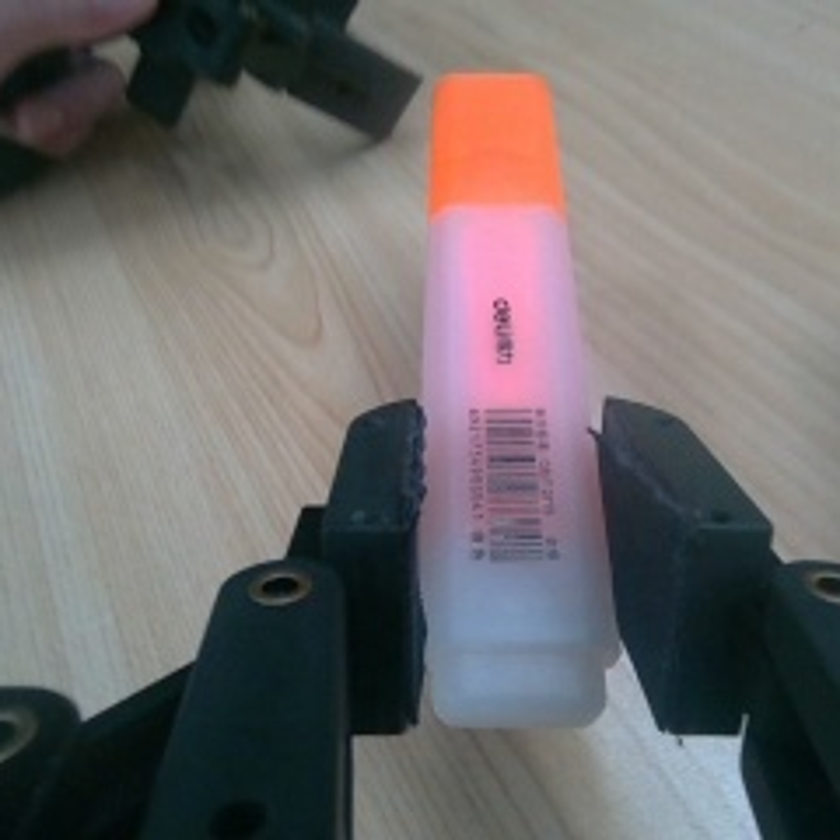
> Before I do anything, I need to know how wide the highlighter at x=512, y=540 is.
About 2.0 centimetres
